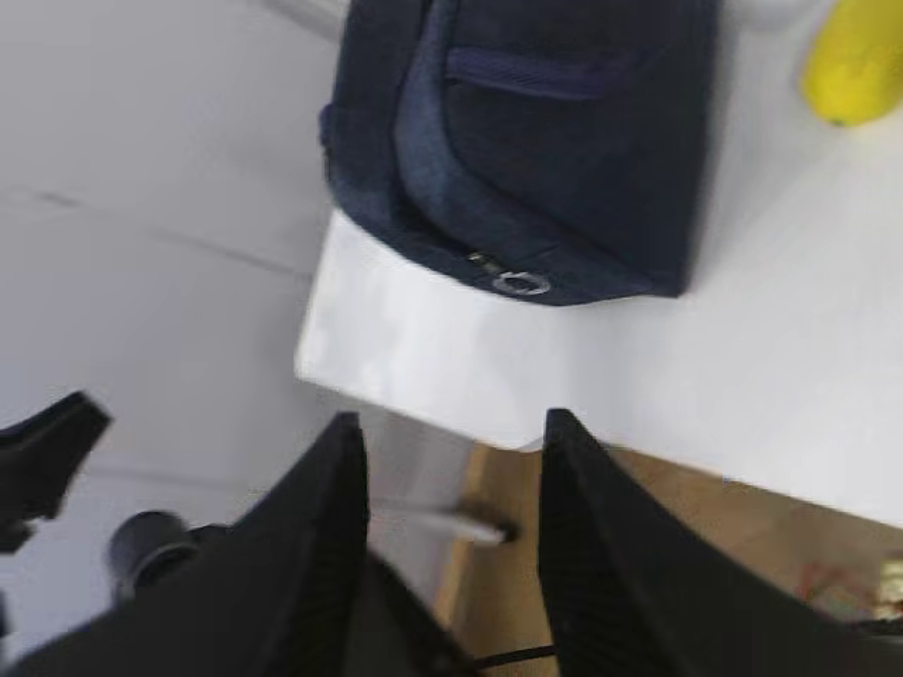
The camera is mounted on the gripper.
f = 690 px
From the camera's point of view, which way should the gripper move to reach the lemon, left or right?
(A) left
(B) right

B

With the camera held level facing south, which way from centre lies the lemon, east or west?
(A) west
(B) east

A

